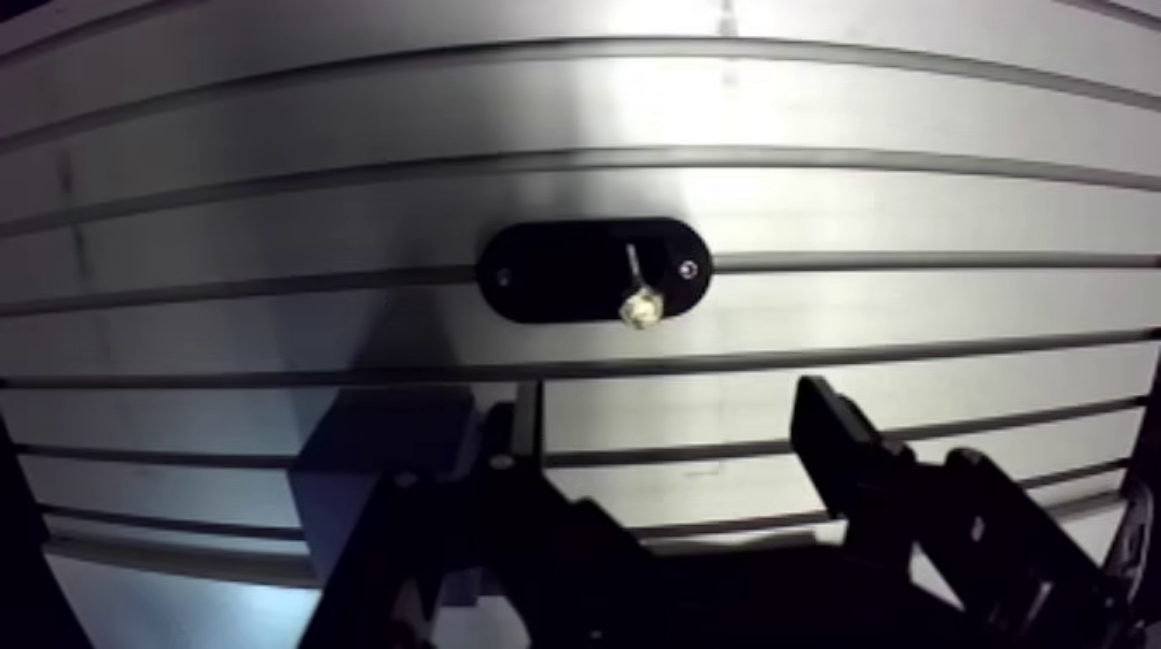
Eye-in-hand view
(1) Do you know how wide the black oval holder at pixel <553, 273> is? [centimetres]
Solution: 4.4 centimetres.
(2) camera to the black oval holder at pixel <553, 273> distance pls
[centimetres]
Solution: 29.2 centimetres.
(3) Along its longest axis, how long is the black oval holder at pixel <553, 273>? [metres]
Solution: 0.105 metres.
